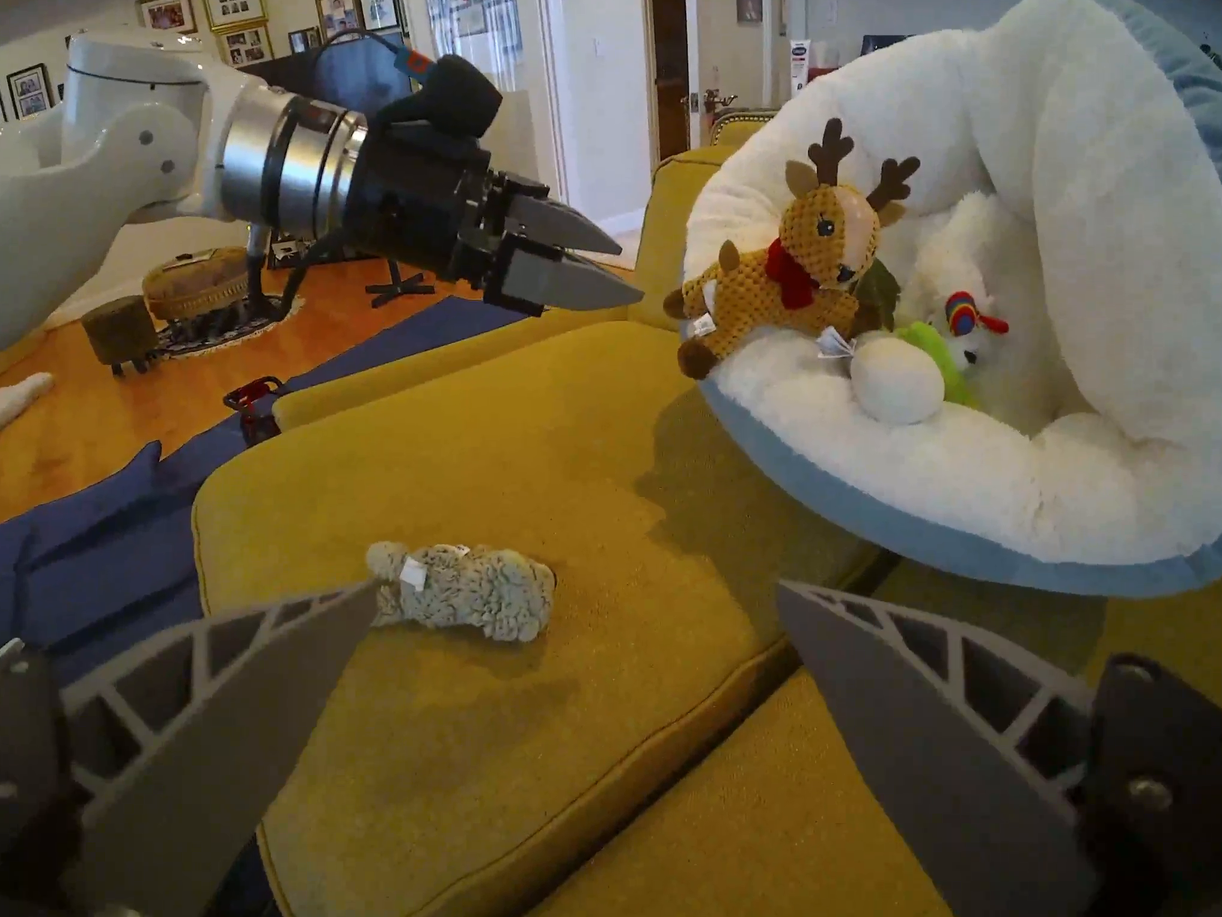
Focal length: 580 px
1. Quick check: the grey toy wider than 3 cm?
yes
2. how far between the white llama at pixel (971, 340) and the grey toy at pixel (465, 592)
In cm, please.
42.2
